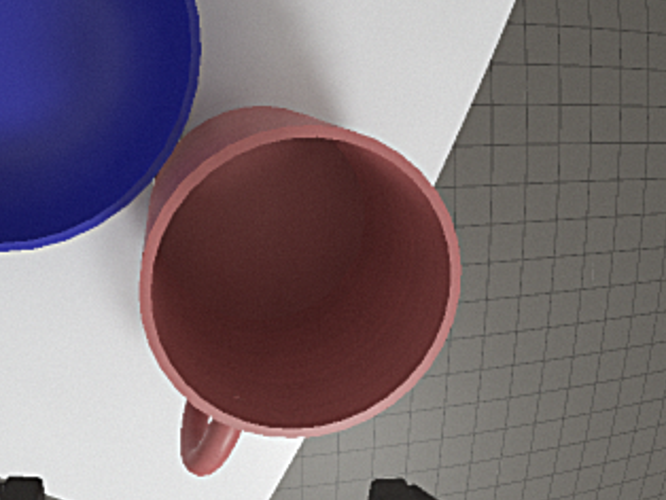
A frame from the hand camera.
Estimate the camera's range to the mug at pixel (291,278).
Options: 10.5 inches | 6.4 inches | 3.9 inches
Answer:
10.5 inches
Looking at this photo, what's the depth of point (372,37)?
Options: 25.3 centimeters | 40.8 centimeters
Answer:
25.3 centimeters
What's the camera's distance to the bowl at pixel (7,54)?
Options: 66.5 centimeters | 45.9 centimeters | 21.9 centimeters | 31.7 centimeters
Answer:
21.9 centimeters
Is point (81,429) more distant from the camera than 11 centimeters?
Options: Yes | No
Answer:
Yes
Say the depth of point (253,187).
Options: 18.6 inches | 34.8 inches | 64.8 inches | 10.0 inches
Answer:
10.0 inches
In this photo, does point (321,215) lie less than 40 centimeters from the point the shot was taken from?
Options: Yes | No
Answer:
Yes
